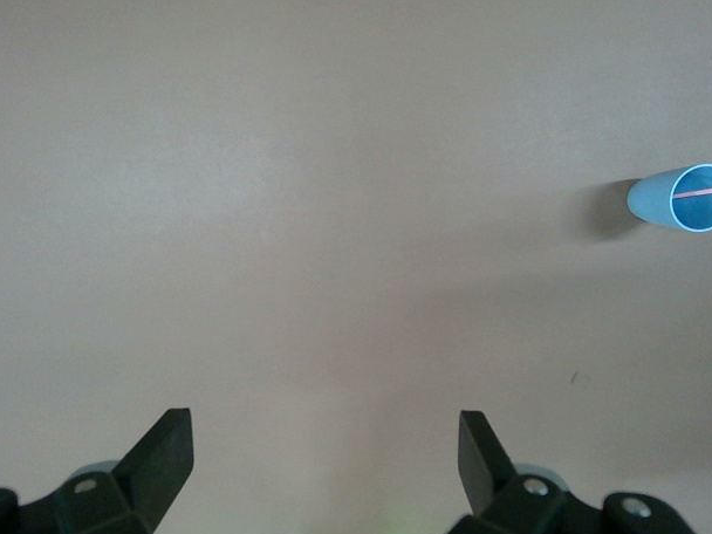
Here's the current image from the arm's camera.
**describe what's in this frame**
A light blue cup with a thin pink item in it sits at the right of a plain pale surface, with two black gripper fingers at the bottom.

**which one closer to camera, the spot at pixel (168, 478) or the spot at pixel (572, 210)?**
The spot at pixel (168, 478).

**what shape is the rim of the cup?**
The cup's rim is round.

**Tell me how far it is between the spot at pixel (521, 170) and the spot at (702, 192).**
21.7 cm.

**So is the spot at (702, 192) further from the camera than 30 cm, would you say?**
Yes.

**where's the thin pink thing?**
It's inside the light blue cup.

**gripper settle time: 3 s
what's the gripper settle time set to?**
The gripper settle time is 3 s.

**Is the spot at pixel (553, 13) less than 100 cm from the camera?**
Yes.

